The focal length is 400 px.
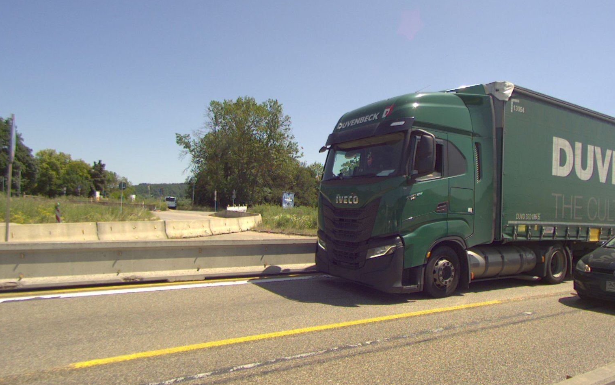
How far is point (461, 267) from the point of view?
299 inches

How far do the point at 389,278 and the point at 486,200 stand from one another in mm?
2515

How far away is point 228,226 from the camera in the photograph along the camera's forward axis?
23.3 metres

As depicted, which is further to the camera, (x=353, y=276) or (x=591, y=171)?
(x=591, y=171)

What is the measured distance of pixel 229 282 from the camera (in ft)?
25.0

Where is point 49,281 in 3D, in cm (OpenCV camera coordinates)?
(-442, 146, 674)

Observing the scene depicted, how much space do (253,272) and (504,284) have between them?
5.46m

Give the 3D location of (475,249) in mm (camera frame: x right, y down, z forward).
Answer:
(3323, 1098, 7917)

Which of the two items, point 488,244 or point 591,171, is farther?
point 591,171

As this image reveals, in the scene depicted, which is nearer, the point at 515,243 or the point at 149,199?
the point at 515,243

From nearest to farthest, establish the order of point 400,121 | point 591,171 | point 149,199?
point 400,121 → point 591,171 → point 149,199

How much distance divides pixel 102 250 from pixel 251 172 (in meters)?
60.5

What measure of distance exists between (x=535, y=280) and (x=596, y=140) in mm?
3918

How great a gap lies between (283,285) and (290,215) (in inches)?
699

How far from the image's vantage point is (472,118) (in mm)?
7753

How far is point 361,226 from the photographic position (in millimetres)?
8022

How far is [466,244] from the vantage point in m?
7.98

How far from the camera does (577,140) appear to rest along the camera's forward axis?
9664 millimetres

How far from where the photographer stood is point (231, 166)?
66522 mm

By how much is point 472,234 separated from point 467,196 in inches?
28.5

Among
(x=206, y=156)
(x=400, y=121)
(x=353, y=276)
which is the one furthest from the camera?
(x=206, y=156)

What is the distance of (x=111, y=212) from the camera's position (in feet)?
95.3

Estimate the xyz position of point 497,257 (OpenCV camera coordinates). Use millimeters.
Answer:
(3936, 1303, 8247)
